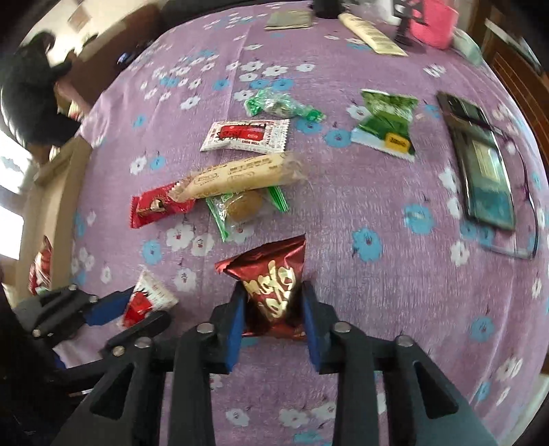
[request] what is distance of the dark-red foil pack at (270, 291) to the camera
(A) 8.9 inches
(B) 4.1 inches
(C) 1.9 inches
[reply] B
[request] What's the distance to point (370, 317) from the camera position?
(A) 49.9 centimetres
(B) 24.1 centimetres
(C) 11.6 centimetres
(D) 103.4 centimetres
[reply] C
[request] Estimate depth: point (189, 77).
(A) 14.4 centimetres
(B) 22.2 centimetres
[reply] B
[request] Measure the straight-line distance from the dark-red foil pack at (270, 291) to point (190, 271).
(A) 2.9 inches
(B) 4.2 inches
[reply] A
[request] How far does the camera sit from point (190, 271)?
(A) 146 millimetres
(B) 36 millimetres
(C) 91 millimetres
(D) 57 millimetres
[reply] A
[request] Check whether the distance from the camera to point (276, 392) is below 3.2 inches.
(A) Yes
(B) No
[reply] B
